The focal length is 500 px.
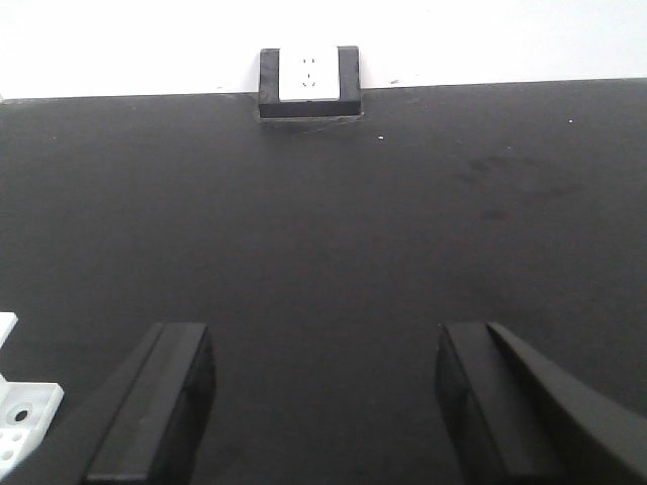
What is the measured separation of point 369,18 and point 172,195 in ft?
1.26

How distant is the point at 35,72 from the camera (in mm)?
780

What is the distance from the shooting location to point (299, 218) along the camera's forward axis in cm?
55.4

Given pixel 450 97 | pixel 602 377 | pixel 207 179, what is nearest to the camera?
pixel 602 377

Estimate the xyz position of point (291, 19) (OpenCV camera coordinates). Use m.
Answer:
(-0.048, -0.298, 0.731)

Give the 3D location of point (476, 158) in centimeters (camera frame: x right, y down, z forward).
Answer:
(19.1, -8.4, 63.1)

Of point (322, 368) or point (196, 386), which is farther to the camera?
point (322, 368)

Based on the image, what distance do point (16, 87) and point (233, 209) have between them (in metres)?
0.48

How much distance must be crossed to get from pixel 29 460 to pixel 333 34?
745 millimetres

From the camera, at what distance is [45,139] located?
702 millimetres

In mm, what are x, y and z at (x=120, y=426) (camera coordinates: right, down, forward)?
(-32, 32, 80)

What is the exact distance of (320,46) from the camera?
2.446 feet

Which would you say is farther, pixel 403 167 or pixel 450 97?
pixel 450 97

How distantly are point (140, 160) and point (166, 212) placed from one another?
0.13 m

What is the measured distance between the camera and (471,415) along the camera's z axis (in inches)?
3.58

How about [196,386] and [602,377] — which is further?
[602,377]

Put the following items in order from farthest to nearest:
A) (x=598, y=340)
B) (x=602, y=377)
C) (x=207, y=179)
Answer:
1. (x=207, y=179)
2. (x=598, y=340)
3. (x=602, y=377)

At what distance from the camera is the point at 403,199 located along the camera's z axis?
0.57m

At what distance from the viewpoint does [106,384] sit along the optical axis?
9.3 cm

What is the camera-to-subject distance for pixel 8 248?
530mm

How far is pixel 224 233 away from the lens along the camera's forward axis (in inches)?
21.20

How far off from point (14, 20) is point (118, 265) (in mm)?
471

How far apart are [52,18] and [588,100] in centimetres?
78.4
